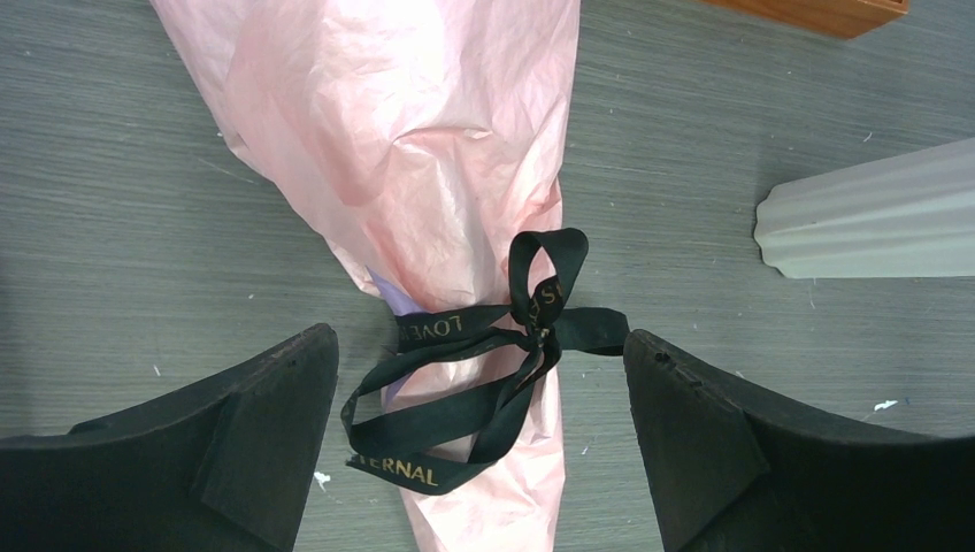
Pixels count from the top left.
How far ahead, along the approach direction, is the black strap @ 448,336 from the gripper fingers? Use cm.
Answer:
7.7 cm
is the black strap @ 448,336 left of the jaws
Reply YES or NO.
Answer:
YES
